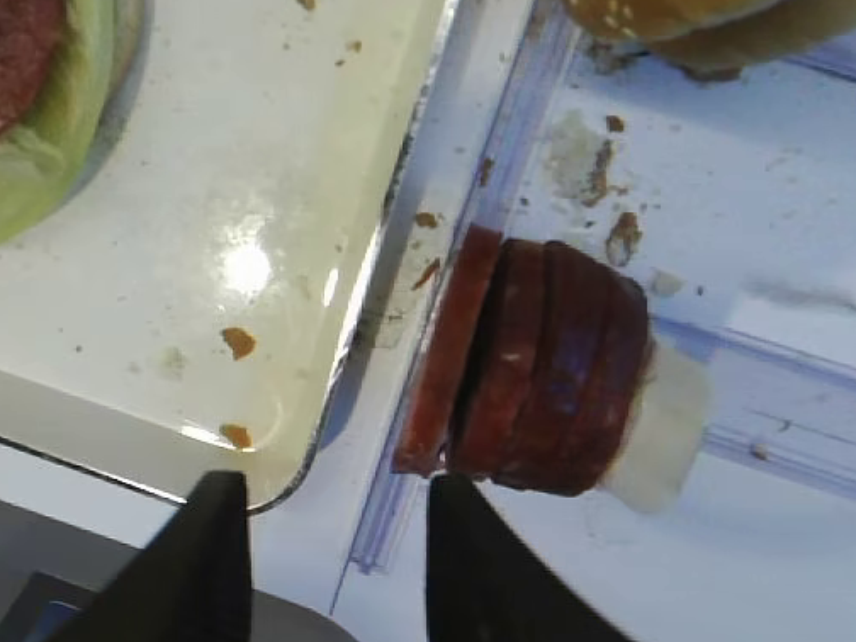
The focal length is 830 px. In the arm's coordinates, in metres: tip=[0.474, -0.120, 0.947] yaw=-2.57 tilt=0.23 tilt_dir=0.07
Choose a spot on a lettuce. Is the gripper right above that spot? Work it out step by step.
Lettuce: at (31, 168)
Where the gripper would land: (421, 278)
Error right in the image ≈ -0.106 m
Error up in the image ≈ 0.031 m
Image right, in the arm's axes = (cos(yaw), sin(yaw)) = (cos(-2.57), sin(-2.57)) = (-0.841, -0.541)
Image up, in the arm's axes = (-sin(yaw), cos(yaw)) = (0.541, -0.841)
Move = error right × image right + error up × image up = -0.106 × (-0.841, -0.541) + 0.031 × (0.541, -0.841) = (0.106, 0.031) m
Target = tip + move = (0.474, -0.120) + (0.106, 0.031) = (0.580, -0.089) m
Length of the move = √(0.106² + 0.031²) = 0.110 m
Lined up (within 0.02 m)? 0.110 ≥ 0.02, so no
